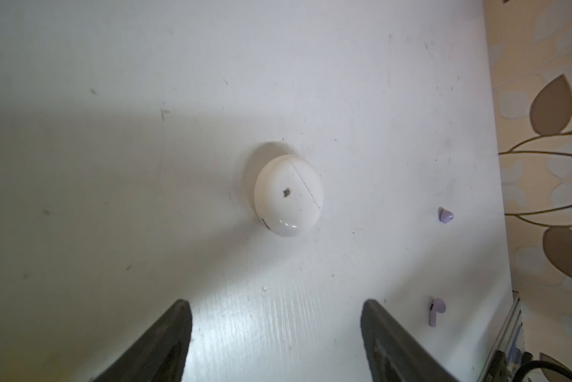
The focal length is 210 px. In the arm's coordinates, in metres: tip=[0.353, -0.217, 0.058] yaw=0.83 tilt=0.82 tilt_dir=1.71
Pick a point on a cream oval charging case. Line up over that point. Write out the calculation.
Cream oval charging case: pixel (287, 185)
Spot straight below the gripper: (236, 290)
Gap right in the image ≈ 0.020 m
Gap up in the image ≈ 0.058 m
Image right, in the arm's axes = (cos(yaw), sin(yaw)) = (cos(0.83), sin(0.83)) = (0.675, 0.738)
Image up, in the arm's axes = (-sin(yaw), cos(yaw)) = (-0.738, 0.675)
Move = gap right × image right + gap up × image up = 0.020 × (0.675, 0.738) + 0.058 × (-0.738, 0.675) = (-0.029, 0.054) m
Goal = tip + move = (0.353, -0.217) + (-0.029, 0.054) = (0.324, -0.163) m
Distance to move = √((-0.029)² + 0.054²) = 0.061 m
Already lined up (within 0.02 m)? 0.061 ≥ 0.02, so no
